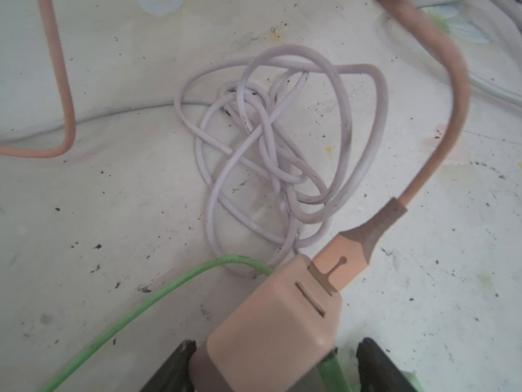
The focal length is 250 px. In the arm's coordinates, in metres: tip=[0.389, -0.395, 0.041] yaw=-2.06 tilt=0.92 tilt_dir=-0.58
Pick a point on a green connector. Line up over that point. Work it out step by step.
Green connector: pixel (333, 380)
Going straight down, the gripper lands at: (277, 357)
Gap right in the image: about 0.023 m
Gap up in the image: about -0.008 m
Image right, in the arm's axes = (cos(yaw), sin(yaw)) = (cos(-2.06), sin(-2.06)) = (-0.470, -0.883)
Image up, in the arm's axes = (-sin(yaw), cos(yaw)) = (0.883, -0.470)
Move = gap right * image right + gap up * image up = 0.023 * (-0.470, -0.883) + (-0.008) * (0.883, -0.470) = (-0.018, -0.017) m
Goal = tip + move = (0.389, -0.395) + (-0.018, -0.017) = (0.371, -0.412) m
Length of the move = sqrt((-0.018)^2 + (-0.017)^2) = 0.025 m
Lined up already (within 0.02 m)? 0.025 >= 0.02, so no
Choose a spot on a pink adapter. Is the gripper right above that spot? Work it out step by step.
Pink adapter: pixel (270, 337)
Going straight down, the gripper lands at: (277, 357)
Gap right in the image: about -0.006 m
Gap up in the image: about 0.006 m
Image right, in the arm's axes = (cos(yaw), sin(yaw)) = (cos(-2.06), sin(-2.06)) = (-0.470, -0.883)
Image up, in the arm's axes = (-sin(yaw), cos(yaw)) = (0.883, -0.470)
Move = gap right * image right + gap up * image up = -0.006 * (-0.470, -0.883) + 0.006 * (0.883, -0.470) = (0.008, 0.002) m
Goal = tip + move = (0.389, -0.395) + (0.008, 0.002) = (0.397, -0.393) m
Length of the move = sqrt(0.008^2 + 0.002^2) = 0.008 m
Lined up (within 0.02 m)? 0.008 < 0.02, so yes
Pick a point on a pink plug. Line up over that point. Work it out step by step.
Pink plug: pixel (337, 267)
Going straight down, the gripper lands at: (277, 357)
Gap right in the image: about 0.014 m
Gap up in the image: about 0.023 m
Image right, in the arm's axes = (cos(yaw), sin(yaw)) = (cos(-2.06), sin(-2.06)) = (-0.470, -0.883)
Image up, in the arm's axes = (-sin(yaw), cos(yaw)) = (0.883, -0.470)
Move = gap right * image right + gap up * image up = 0.014 * (-0.470, -0.883) + 0.023 * (0.883, -0.470) = (0.014, -0.023) m
Goal = tip + move = (0.389, -0.395) + (0.014, -0.023) = (0.403, -0.418) m
Length of the move = sqrt(0.014^2 + (-0.023)^2) = 0.027 m
Lined up already (within 0.02 m)? 0.027 >= 0.02, so no
